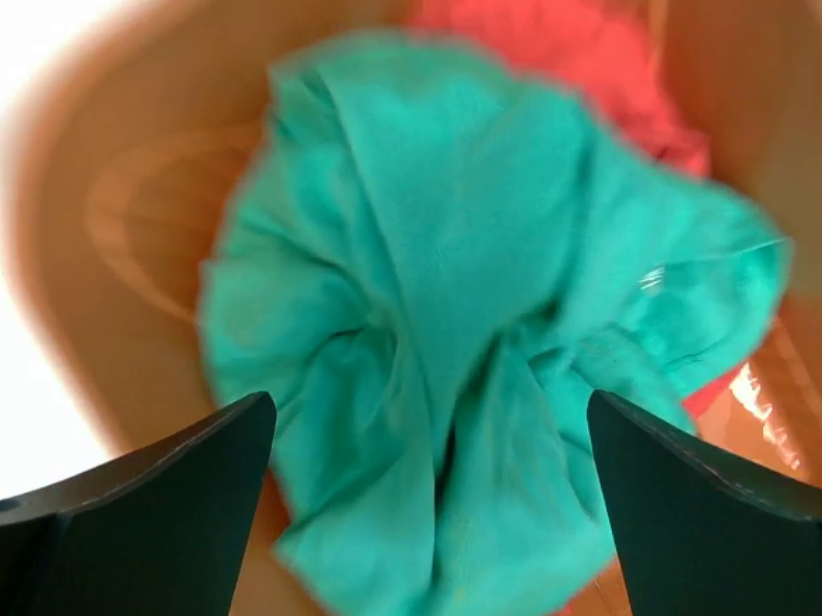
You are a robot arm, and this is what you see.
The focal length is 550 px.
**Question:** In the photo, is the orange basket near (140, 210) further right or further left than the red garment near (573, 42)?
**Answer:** Left.

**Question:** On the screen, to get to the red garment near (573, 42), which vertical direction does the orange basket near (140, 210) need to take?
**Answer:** Up.

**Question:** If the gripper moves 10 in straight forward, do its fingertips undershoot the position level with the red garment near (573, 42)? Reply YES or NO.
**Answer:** NO.

